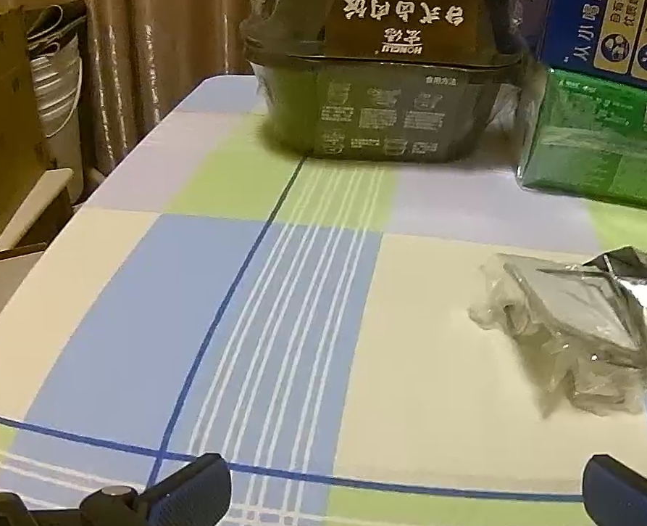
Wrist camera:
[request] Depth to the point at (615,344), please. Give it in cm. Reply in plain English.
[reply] The point at (615,344) sits 20.8 cm from the camera.
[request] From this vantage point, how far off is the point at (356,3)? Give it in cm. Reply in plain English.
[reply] Seen from the camera, the point at (356,3) lies at a depth of 31.3 cm.
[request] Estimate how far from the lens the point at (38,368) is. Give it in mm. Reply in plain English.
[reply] The range from the camera to the point at (38,368) is 241 mm.
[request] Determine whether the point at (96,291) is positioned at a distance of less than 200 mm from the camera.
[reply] no
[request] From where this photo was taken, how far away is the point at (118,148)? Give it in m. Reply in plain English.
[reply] From the viewpoint of this photo, the point at (118,148) is 1.320 m away.
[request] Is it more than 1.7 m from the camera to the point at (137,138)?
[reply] no
